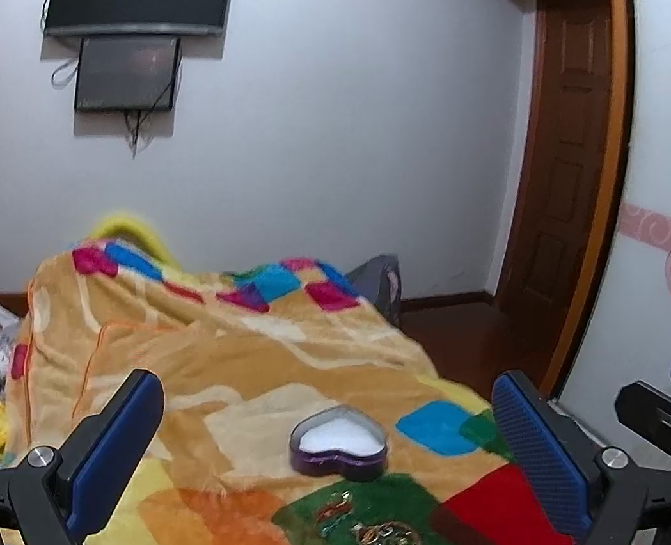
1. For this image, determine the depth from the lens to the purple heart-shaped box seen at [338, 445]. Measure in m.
0.392 metres.
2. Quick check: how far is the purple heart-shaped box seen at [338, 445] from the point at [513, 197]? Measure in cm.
217.6 centimetres.
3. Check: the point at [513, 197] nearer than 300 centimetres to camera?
Yes.
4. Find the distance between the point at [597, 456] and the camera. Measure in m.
0.067 metres.
